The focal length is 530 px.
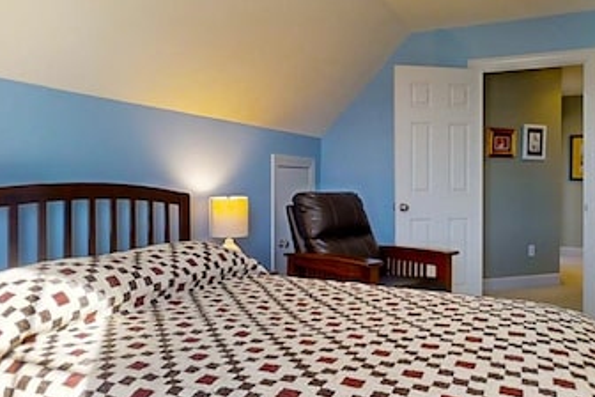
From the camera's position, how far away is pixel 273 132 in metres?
3.95

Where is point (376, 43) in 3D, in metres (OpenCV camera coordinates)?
(0.62, -1.22, 4.16)

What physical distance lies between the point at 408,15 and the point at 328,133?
3.97 feet

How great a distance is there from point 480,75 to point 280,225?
204 cm

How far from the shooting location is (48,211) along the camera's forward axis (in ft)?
7.28

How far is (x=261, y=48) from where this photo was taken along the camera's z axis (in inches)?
122

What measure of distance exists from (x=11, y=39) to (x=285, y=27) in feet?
5.24

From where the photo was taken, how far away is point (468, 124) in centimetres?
427

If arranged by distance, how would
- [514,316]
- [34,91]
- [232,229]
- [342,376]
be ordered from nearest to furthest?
[342,376] < [514,316] < [34,91] < [232,229]

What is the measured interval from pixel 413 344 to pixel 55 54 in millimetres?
1735

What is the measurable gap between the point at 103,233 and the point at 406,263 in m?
1.95

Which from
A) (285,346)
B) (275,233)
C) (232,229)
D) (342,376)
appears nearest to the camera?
(342,376)

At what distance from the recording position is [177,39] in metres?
2.54

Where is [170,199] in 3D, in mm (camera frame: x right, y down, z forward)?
(-666, 2, 2809)

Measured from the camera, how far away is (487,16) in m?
4.10

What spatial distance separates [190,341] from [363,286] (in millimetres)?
990

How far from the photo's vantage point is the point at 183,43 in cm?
259

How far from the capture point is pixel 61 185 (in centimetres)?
218

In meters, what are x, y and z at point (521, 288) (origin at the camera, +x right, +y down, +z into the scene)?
(2.21, 0.88, 5.30)

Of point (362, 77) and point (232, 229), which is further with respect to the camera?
point (362, 77)

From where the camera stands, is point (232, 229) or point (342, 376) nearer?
point (342, 376)

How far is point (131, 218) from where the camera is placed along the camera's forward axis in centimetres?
256

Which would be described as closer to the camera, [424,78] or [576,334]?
[576,334]
